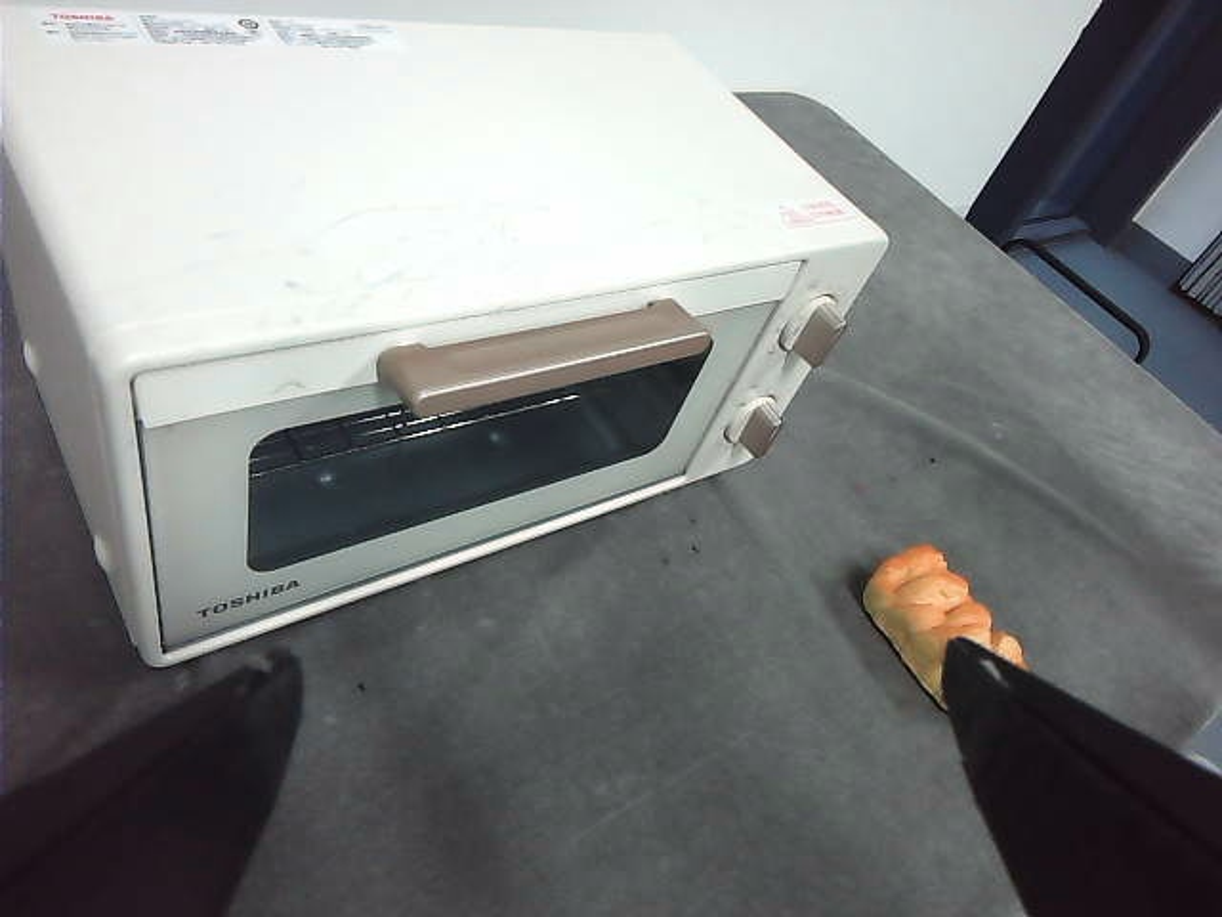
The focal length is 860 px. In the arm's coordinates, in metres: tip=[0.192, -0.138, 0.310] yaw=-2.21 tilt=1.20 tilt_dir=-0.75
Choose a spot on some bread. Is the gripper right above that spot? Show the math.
Bread: pixel (932, 606)
Spot straight below the gripper: below the picture
Offset right in the picture ≈ 0.250 m
Offset up in the picture ≈ 0.243 m
Picture right, in the arm's axes = (cos(yaw), sin(yaw)) = (cos(-2.21), sin(-2.21)) = (-0.597, -0.803)
Picture up, in the arm's axes = (-sin(yaw), cos(yaw)) = (0.803, -0.597)
Move = offset right · picture right + offset up · picture up = 0.250 · (-0.597, -0.803) + 0.243 · (0.803, -0.597) = (0.046, -0.346) m
New position = tip + move = (0.192, -0.138) + (0.046, -0.346) = (0.238, -0.484) m
Length of the move = √(0.046² + (-0.346)²) = 0.349 m
Lined up (within 0.02 m)? 0.349 ≥ 0.02, so no
